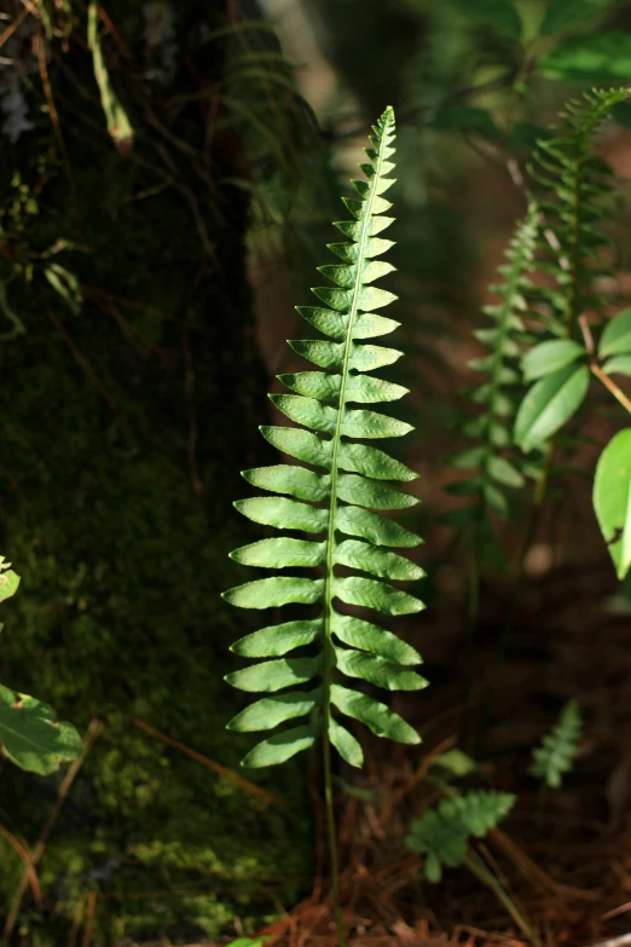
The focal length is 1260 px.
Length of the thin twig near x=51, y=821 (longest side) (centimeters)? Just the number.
9.8
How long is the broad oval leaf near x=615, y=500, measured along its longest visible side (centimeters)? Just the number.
5.2
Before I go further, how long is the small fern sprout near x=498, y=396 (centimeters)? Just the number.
16.5
